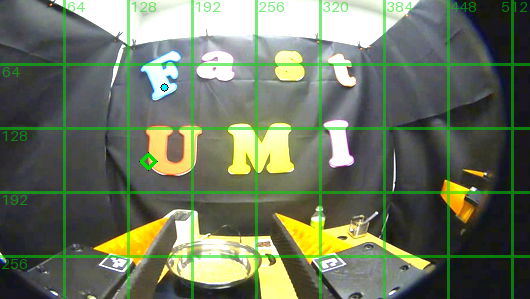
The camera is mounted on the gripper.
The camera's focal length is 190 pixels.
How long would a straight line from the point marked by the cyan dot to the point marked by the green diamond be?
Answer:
49.8 centimeters
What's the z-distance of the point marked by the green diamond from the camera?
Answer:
82.2 centimeters
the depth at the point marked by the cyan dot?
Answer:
91.4 centimeters
